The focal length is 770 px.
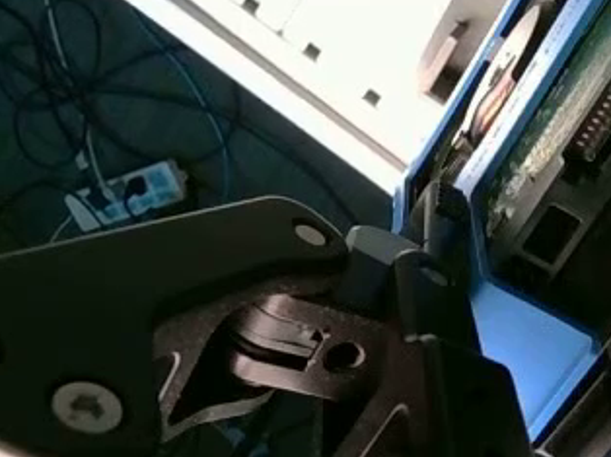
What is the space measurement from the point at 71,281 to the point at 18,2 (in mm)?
1459

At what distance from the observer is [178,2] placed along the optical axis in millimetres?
445

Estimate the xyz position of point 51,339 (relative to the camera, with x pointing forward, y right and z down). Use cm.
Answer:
(7.9, -2.5, 1.1)

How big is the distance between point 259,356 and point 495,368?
0.111 feet

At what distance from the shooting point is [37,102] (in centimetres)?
148.1

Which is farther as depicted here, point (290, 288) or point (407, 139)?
point (407, 139)

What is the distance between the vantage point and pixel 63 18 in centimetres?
141.1

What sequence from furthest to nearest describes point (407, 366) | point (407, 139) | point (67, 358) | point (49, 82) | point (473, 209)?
point (49, 82), point (407, 139), point (473, 209), point (407, 366), point (67, 358)

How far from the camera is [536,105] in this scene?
152 mm

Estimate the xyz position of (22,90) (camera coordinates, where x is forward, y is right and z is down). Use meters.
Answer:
(1.483, -0.490, -0.238)

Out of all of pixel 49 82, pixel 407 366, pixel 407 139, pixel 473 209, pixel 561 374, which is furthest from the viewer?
pixel 49 82

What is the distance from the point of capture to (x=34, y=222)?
5.156ft

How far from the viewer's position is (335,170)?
136.0 cm

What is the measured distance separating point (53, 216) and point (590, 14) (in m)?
1.504

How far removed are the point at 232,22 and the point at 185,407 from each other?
364 mm

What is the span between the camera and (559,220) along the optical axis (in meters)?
0.124

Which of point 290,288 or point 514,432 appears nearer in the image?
point 514,432

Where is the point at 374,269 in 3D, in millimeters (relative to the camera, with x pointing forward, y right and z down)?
(120, 11, 6)

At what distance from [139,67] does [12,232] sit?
1.443 feet

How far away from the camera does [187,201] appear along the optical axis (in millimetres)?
1465

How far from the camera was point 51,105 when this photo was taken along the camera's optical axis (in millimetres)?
1476

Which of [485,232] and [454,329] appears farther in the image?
[485,232]
